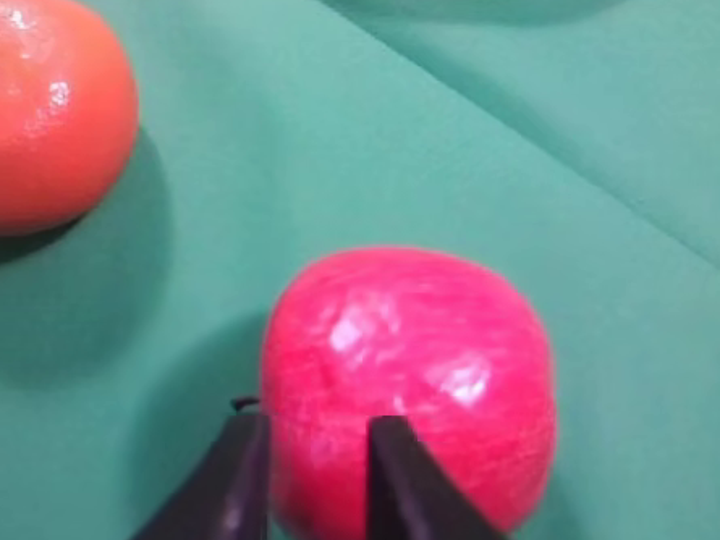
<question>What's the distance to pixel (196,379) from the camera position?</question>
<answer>9.4 inches</answer>
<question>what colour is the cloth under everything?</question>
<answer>Green, slightly teal</answer>
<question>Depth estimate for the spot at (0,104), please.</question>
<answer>7.4 inches</answer>
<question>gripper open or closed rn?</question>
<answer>It's open, with a visible gap between the two fingers.</answer>
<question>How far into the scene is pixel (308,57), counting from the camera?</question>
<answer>10.5 inches</answer>
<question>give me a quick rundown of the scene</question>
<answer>Two shiny, rounded fruit-like objects sit on a creased cloth. One is near the bottom centre by the dark gripper fingers, and the other is partly cut off at the upper left.</answer>
